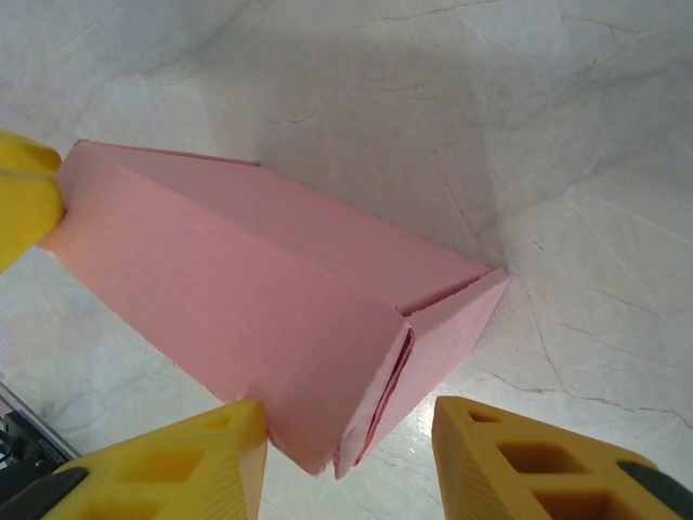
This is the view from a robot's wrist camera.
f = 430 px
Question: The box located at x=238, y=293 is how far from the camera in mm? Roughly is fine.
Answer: 112

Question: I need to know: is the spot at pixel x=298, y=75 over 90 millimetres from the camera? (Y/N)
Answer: Y

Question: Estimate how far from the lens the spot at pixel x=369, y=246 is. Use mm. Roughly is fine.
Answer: 149

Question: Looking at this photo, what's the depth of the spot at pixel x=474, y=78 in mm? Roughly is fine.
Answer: 178

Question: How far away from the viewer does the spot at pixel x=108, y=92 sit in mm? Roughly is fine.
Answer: 318

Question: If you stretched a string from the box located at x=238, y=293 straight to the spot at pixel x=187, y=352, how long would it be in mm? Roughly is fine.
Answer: 22

